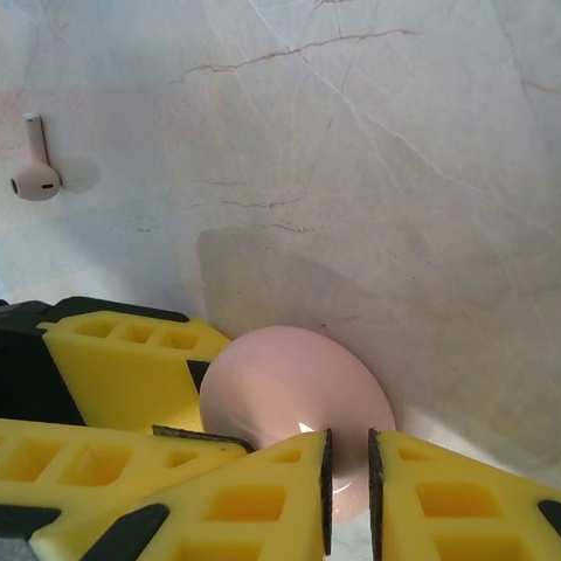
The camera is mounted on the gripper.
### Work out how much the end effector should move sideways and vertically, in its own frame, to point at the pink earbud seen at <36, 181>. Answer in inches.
left by 4.8 / up by 1.1

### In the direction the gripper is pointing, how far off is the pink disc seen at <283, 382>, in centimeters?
0.9

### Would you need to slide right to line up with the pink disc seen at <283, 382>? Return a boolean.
False

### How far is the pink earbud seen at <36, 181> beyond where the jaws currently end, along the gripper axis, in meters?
0.109

